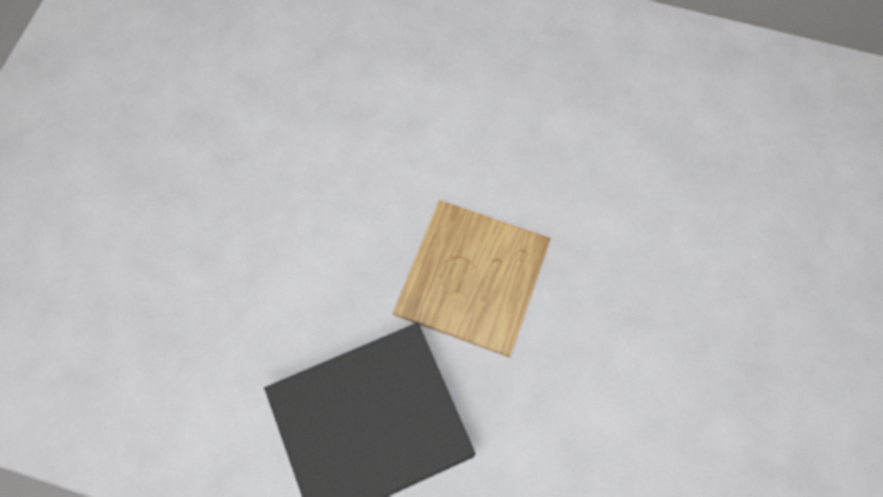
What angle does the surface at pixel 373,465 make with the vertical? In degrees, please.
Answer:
90 degrees
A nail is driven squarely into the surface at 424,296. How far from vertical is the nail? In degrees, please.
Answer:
0 degrees
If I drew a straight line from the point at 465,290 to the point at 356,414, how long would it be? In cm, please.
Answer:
17 centimetres
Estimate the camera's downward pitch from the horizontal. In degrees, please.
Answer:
70 degrees
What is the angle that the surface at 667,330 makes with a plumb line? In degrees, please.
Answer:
90 degrees
